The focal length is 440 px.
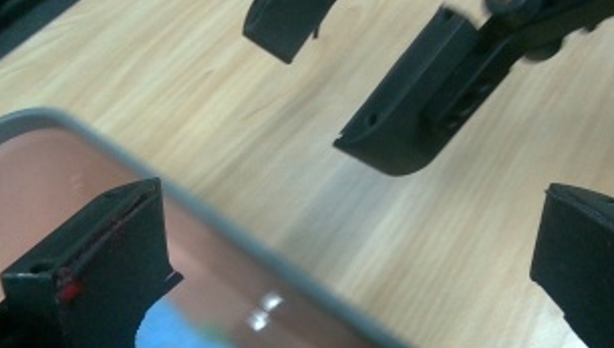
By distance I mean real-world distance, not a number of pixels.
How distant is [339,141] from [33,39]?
42.0 cm

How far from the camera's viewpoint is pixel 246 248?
163 millimetres

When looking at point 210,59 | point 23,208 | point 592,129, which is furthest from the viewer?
point 210,59

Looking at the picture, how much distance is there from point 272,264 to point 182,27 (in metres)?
0.299

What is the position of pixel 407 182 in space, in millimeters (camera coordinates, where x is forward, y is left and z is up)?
(269, -62, -5)

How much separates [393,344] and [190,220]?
0.318 feet

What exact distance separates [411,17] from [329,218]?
19.1 centimetres

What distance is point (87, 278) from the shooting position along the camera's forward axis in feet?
0.210

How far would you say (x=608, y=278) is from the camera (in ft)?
0.246

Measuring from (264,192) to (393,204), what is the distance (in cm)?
8.1

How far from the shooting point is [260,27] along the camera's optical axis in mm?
163

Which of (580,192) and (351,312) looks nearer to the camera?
(580,192)

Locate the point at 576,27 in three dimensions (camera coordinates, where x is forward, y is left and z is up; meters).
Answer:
(0.090, -0.055, 0.030)

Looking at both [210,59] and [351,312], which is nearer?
[351,312]

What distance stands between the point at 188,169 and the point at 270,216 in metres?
0.071

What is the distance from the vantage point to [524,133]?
27.7 cm

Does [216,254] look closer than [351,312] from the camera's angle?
No

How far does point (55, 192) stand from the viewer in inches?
10.16

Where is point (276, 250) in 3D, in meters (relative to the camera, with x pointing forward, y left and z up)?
(0.256, 0.018, -0.045)

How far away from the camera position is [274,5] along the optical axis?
0.161m

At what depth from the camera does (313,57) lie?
0.343m

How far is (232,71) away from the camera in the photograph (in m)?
0.348

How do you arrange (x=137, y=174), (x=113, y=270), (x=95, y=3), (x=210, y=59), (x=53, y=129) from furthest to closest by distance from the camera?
(x=95, y=3)
(x=210, y=59)
(x=53, y=129)
(x=137, y=174)
(x=113, y=270)
